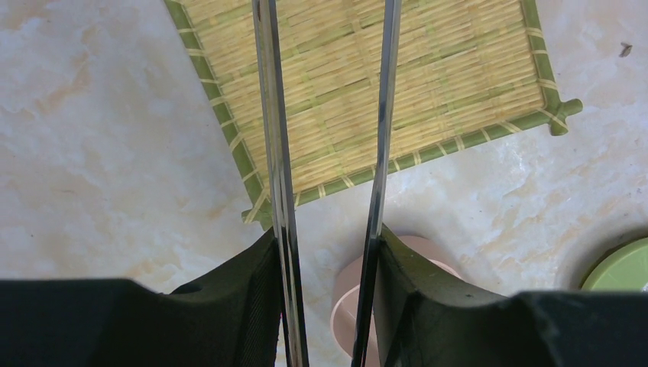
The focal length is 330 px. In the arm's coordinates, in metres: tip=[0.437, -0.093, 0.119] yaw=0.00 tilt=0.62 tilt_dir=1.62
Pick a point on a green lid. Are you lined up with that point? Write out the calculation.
Green lid: at (620, 274)
Going straight down, the gripper lands at: (333, 182)
Error right in the picture ~ 0.221 m
Error up in the picture ~ -0.074 m
Picture right, in the arm's axes = (cos(yaw), sin(yaw)) = (cos(0.00), sin(0.00)) = (1.000, 0.000)
Picture up, in the arm's axes = (-sin(yaw), cos(yaw)) = (0.000, 1.000)
Move = error right * picture right + error up * picture up = 0.221 * (1.000, 0.000) + (-0.074) * (0.000, 1.000) = (0.221, -0.074) m
Goal = tip + move = (0.437, -0.093) + (0.221, -0.074) = (0.658, -0.167) m
Distance to move = sqrt(0.221**2 + (-0.074)**2) = 0.233 m
Lined up (within 0.02 m)? 0.233 >= 0.02, so no
